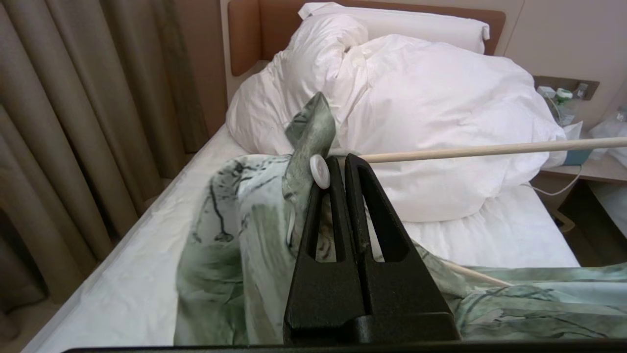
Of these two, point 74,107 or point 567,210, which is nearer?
point 74,107

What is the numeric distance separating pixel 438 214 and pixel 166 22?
1786 millimetres

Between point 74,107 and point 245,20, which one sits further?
point 245,20

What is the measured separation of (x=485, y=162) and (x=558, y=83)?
3.280 feet

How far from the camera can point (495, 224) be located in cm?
89.6

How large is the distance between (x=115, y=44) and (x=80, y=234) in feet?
2.980

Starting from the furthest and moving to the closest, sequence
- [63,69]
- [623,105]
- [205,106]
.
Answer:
[205,106] > [623,105] > [63,69]

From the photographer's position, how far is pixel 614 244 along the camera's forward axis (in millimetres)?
1321

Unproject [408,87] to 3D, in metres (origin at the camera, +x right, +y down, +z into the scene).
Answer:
(0.262, -0.252, 0.859)

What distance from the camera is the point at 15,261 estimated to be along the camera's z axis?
1.239 m

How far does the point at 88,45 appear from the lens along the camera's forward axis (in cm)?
132.7

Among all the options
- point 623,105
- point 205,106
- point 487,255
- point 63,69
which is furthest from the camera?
point 205,106

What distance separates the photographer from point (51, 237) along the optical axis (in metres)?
1.216

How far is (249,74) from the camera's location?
156.7 cm

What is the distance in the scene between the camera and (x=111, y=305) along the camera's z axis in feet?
2.223

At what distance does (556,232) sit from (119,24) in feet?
6.309

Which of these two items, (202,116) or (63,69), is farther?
(202,116)

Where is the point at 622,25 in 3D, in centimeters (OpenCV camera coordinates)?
(128.3, -63.6, 130.4)

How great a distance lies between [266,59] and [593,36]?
149.5 cm

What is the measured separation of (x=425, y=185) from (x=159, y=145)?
1529 mm

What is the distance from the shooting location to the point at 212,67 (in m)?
1.913

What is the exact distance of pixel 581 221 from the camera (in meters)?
1.478

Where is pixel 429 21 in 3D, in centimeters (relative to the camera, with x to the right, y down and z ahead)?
(47.6, -64.0, 127.6)
